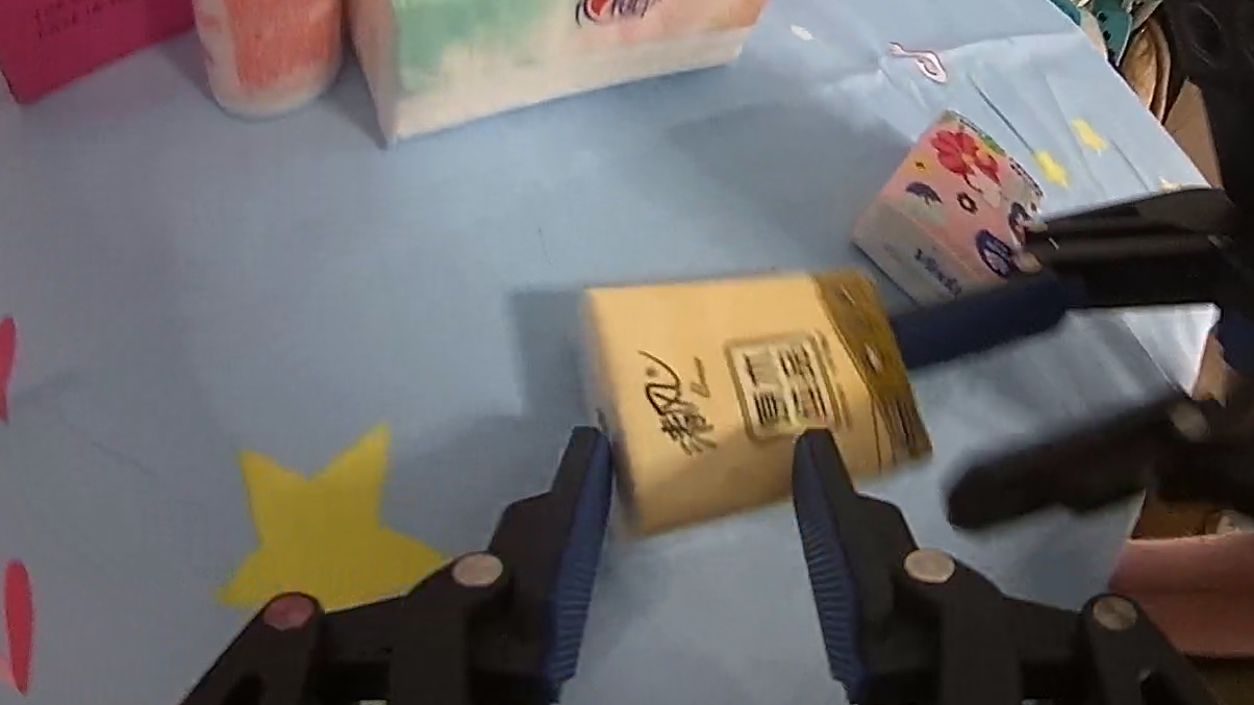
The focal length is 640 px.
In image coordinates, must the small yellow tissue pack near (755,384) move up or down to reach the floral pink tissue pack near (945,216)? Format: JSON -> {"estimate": "up"}
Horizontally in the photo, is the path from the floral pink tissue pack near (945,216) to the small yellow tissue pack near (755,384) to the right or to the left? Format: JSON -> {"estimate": "left"}
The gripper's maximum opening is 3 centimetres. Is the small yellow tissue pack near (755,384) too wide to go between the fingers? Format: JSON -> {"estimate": true}
